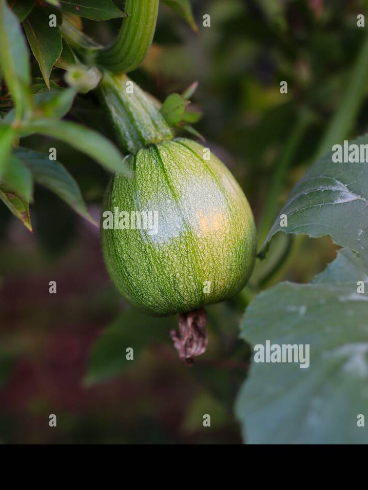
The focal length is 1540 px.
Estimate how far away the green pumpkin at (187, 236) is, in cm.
75.3
